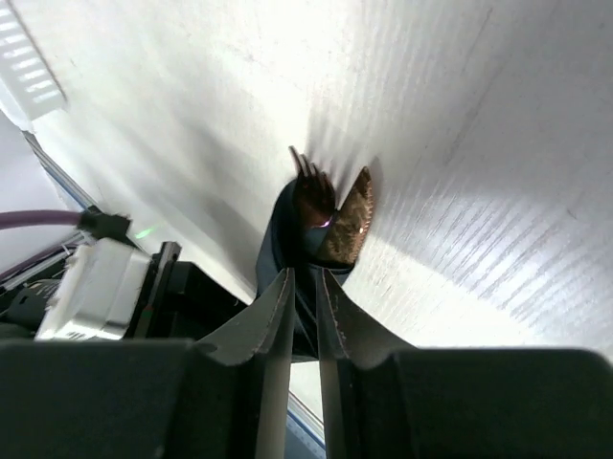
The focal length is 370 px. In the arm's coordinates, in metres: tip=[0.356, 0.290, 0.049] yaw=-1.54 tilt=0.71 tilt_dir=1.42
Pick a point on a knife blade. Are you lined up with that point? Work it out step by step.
Knife blade: at (351, 218)
Where the gripper would land if it went straight down: (353, 226)
Gap right in the image ~ -0.002 m
Gap up in the image ~ 0.003 m
Image right, in the arm's axes = (cos(yaw), sin(yaw)) = (cos(-1.54), sin(-1.54)) = (0.031, -1.000)
Image up, in the arm's axes = (-sin(yaw), cos(yaw)) = (1.000, 0.031)
Move = gap right * image right + gap up * image up = -0.002 * (0.031, -1.000) + 0.003 * (1.000, 0.031) = (0.003, 0.002) m
New position = tip + move = (0.356, 0.290) + (0.003, 0.002) = (0.359, 0.292) m
Length of the move = sqrt(0.003**2 + 0.002**2) = 0.004 m
Lined up (within 0.02 m)? 0.004 < 0.02, so yes
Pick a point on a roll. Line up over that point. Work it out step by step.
Roll: at (281, 229)
Where the gripper would land if it went straight down: (353, 226)
Gap right in the image ~ -0.033 m
Gap up in the image ~ -0.014 m
Image right, in the arm's axes = (cos(yaw), sin(yaw)) = (cos(-1.54), sin(-1.54)) = (0.031, -1.000)
Image up, in the arm's axes = (-sin(yaw), cos(yaw)) = (1.000, 0.031)
Move = gap right * image right + gap up * image up = -0.033 * (0.031, -1.000) + (-0.014) * (1.000, 0.031) = (-0.015, 0.033) m
New position = tip + move = (0.356, 0.290) + (-0.015, 0.033) = (0.341, 0.323) m
Length of the move = sqrt((-0.015)**2 + 0.033**2) = 0.036 m
Lined up to begin with (within 0.02 m)? 0.036 >= 0.02, so no
